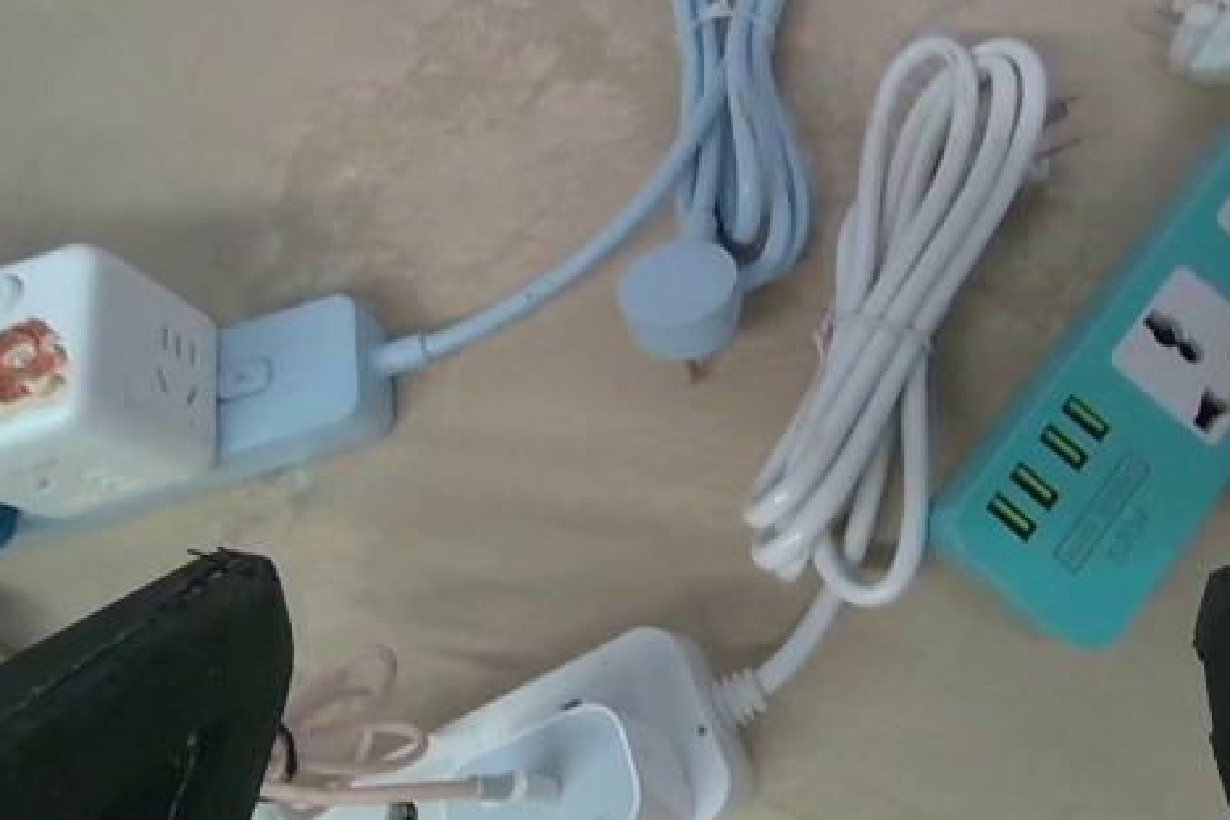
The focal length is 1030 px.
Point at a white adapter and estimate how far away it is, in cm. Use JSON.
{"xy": [534, 816], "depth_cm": 20.8}
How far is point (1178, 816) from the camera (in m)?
0.25
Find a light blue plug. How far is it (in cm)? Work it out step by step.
Pixel: (682, 300)
Edge pixels: (629, 323), (736, 280)
Size in the image = sqrt((736 - 629)^2 + (323 - 280)^2) = 115 px
True size: about 3.3 cm
Depth = focal length * true size / size in the image = 1030 * 3.3 / 115 = 29.6 cm
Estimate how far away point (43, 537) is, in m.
0.33
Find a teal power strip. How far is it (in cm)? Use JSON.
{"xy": [1155, 400], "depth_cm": 25.7}
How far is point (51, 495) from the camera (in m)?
0.29
